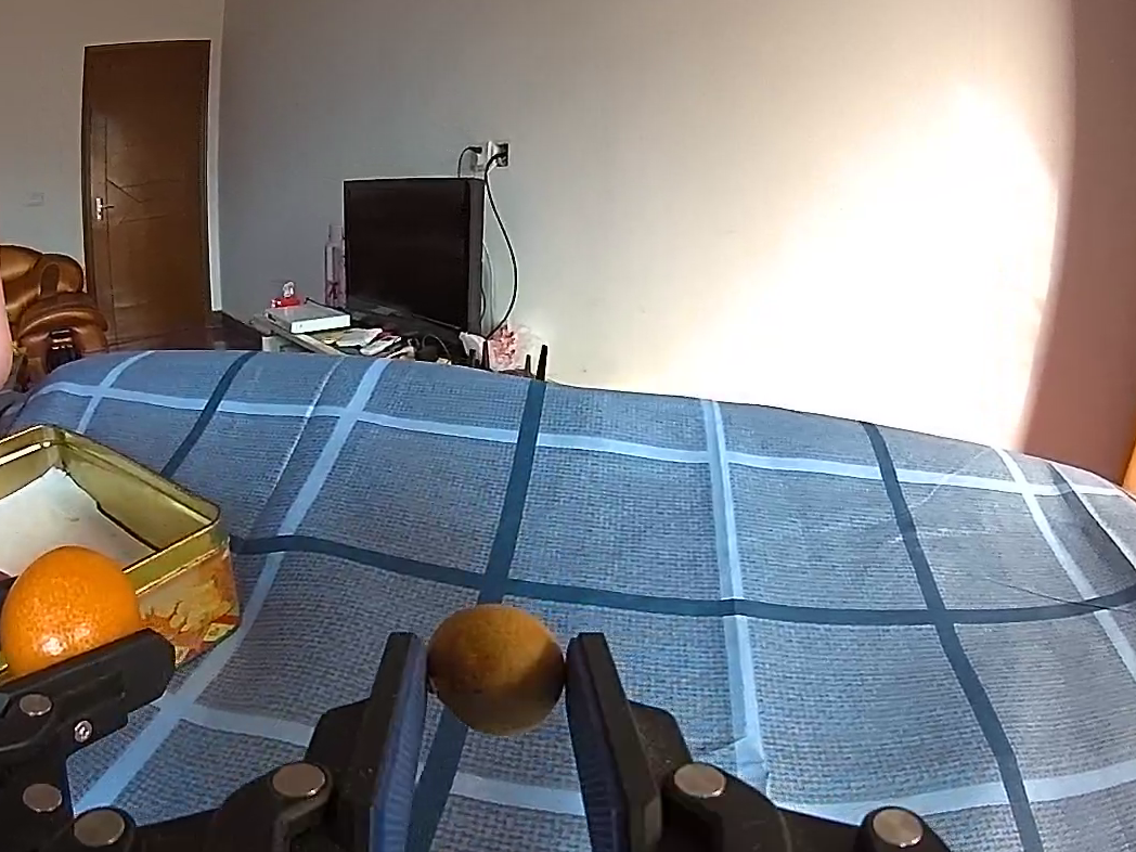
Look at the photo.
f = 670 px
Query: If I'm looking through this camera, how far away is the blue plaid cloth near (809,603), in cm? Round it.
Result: about 28 centimetres
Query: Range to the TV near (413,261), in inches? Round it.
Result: about 76 inches
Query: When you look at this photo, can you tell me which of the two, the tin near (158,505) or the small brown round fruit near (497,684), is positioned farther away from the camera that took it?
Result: the tin
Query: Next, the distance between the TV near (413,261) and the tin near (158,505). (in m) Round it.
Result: about 1.78 metres
